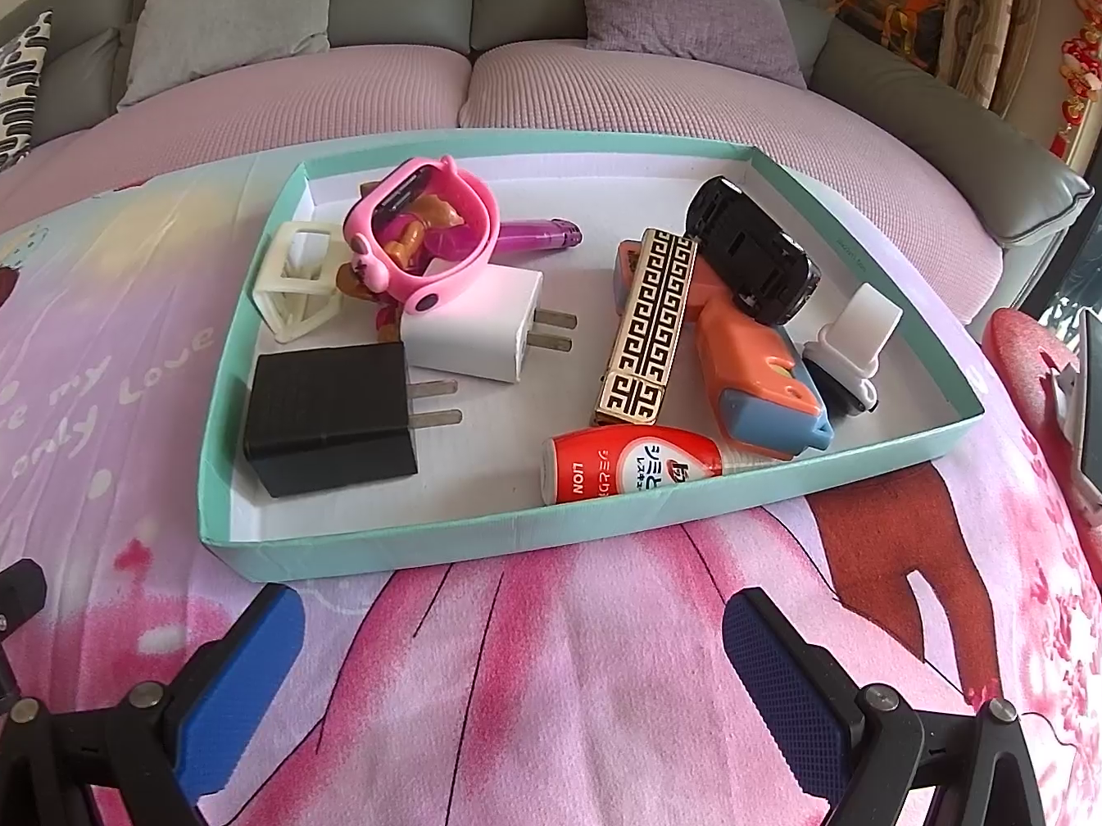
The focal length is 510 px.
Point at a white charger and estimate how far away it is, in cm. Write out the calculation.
Location: (479, 333)
Endpoints: (463, 293), (516, 381)
Size in pixels = √((516 − 463)² + (381 − 293)²) = 103 px
Physical size ≈ 3.6 cm
Depth = focal length × physical size / size in pixels = 510 × 3.6 / 103 = 17.8 cm
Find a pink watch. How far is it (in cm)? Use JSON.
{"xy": [415, 178], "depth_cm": 16.4}
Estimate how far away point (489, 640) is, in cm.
13.1
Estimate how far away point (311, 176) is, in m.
0.245
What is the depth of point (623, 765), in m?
0.110
